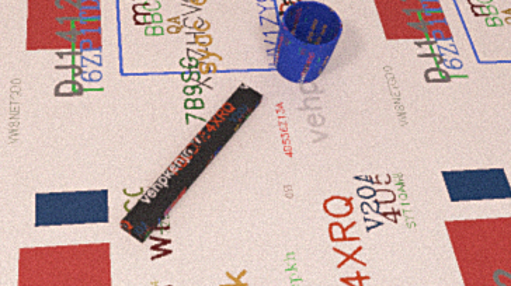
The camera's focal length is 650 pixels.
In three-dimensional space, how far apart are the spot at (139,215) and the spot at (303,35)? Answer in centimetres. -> 19.6
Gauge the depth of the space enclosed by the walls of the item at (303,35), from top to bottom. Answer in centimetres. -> 4.4
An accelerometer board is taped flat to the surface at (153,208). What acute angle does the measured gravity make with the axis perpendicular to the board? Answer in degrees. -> 1
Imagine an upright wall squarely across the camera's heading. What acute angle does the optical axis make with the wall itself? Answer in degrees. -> 32
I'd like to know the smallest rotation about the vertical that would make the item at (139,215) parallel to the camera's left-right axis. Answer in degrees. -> 57
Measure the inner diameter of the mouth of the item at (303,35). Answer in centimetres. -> 3.9
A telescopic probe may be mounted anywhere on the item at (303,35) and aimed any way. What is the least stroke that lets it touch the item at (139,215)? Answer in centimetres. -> 2.9
